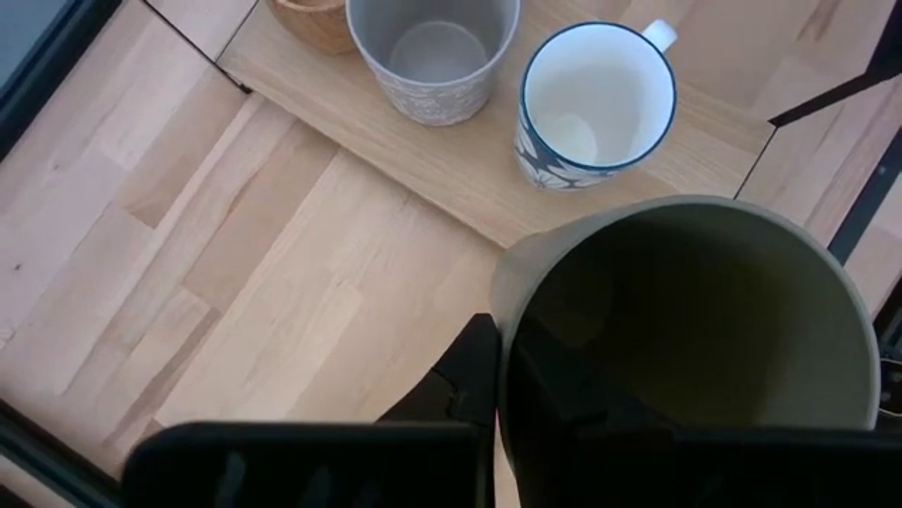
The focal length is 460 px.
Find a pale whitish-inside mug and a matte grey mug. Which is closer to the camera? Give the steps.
Pale whitish-inside mug: pixel (599, 85), depth ≈ 27.8 cm
Matte grey mug: pixel (433, 44), depth ≈ 35.3 cm
Compare the depths: 27.8 < 35.3
Closer to the camera: pale whitish-inside mug
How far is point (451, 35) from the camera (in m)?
0.351
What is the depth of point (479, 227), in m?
0.354
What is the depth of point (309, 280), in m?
0.389
